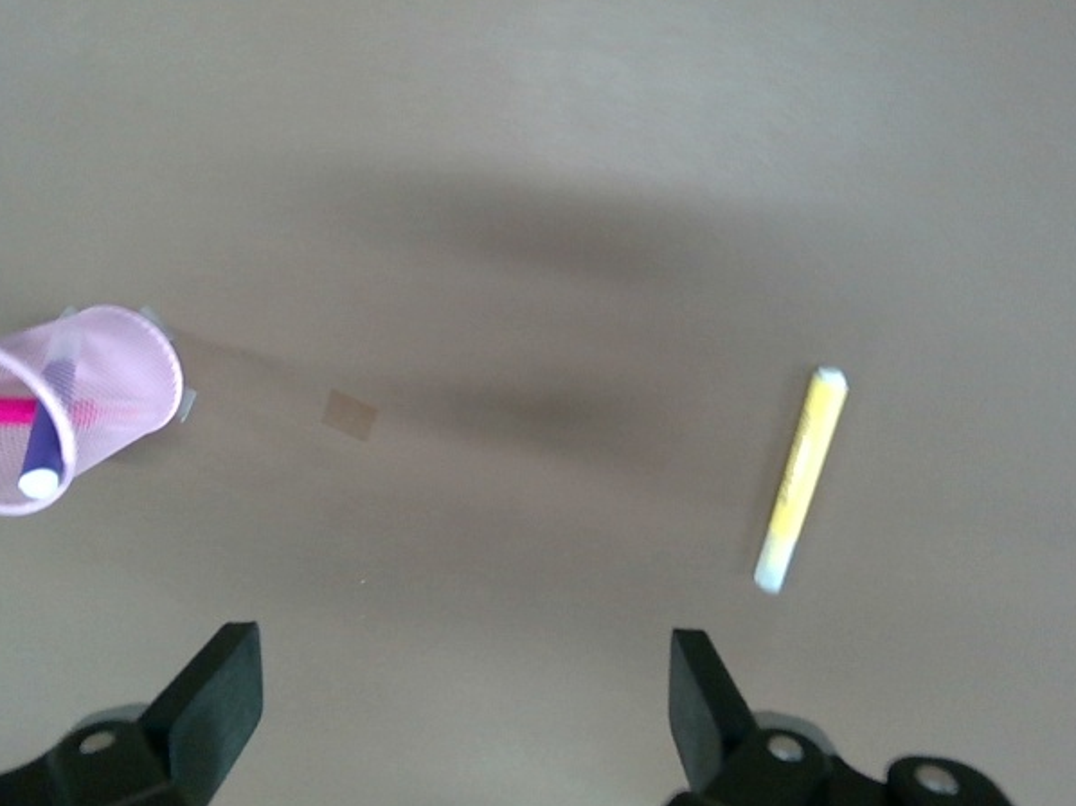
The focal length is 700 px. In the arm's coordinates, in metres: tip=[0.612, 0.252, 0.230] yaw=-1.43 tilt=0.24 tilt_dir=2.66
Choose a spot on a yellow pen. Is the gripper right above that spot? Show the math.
Yellow pen: at (798, 479)
Where the gripper would land: (552, 364)
Gap right in the image ≈ 0.136 m
Gap up in the image ≈ -0.061 m
Image right, in the arm's axes = (cos(yaw), sin(yaw)) = (cos(-1.43), sin(-1.43)) = (0.140, -0.990)
Image up, in the arm's axes = (-sin(yaw), cos(yaw)) = (0.990, 0.140)
Move = gap right * image right + gap up * image up = 0.136 * (0.140, -0.990) + (-0.061) * (0.990, 0.140) = (-0.041, -0.143) m
New position = tip + move = (0.612, 0.252) + (-0.041, -0.143) = (0.571, 0.109) m
Length of the move = sqrt((-0.041)^2 + (-0.143)^2) = 0.149 m
Lined up (within 0.02 m)? 0.149 >= 0.02, so no
